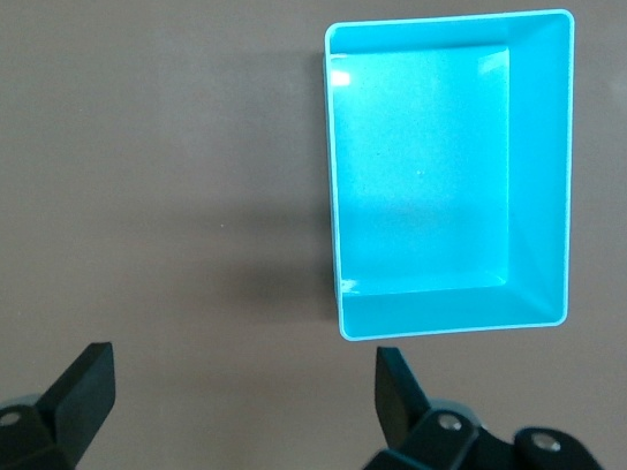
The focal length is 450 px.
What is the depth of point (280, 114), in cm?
53.3
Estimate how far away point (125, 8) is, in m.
0.514
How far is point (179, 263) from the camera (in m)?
0.555
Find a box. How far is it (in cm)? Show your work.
Position in the image: (541, 172)
Opposite edges: (446, 18), (464, 331)
Size in pixels = sqrt((464 - 446)^2 + (331 - 18)^2) = 314 px
Real size: about 32.6 cm
Distance = focal length * real size / size in pixels = 450 * 32.6 / 314 = 46.7 cm
